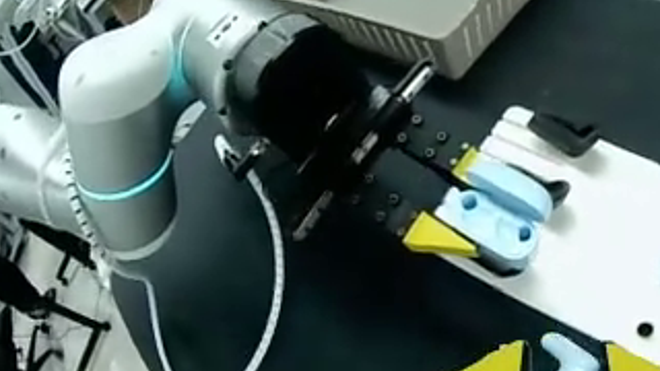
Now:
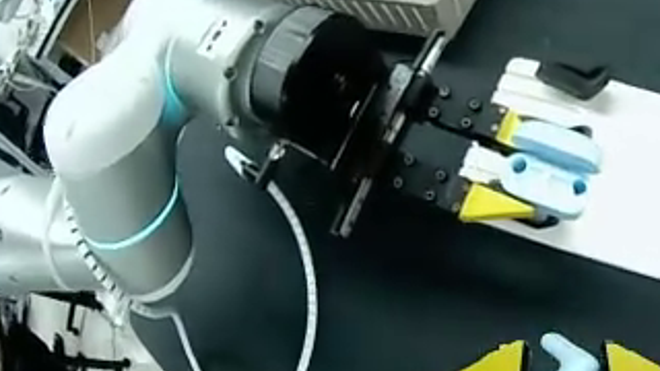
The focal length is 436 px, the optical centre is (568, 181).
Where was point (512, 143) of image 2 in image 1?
[466, 179]
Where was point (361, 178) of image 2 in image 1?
[325, 188]
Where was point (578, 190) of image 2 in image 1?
[523, 237]
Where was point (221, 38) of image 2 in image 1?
[229, 31]
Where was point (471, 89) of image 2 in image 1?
[459, 128]
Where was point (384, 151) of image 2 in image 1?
[350, 167]
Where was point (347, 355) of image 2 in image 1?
[296, 360]
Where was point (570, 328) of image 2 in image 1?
out of view
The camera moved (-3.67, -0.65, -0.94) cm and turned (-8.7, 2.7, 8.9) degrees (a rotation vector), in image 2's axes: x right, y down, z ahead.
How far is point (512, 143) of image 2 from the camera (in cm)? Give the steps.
In image 1: (466, 179)
Lens distortion: small
Corrected for the turn = (466, 179) rotated by (8.7, -2.7, -8.9) degrees = (439, 130)
Shift in x = 439 - 512 = -73 px
Pixels from centre = 439 - 568 = -129 px
Depth = (focal length × move right - pixels from centre × move ahead) / shift = (436 × (-3.67) - (-129) × (-0.94)) / (-73) = (-1600.12 - 121.26) / (-73) = -1721.38 / (-73) = 23.6 cm
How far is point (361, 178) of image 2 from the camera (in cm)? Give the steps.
In image 1: (325, 188)
Lens distortion: too large to triangulate
Depth ≈ 22.4 cm
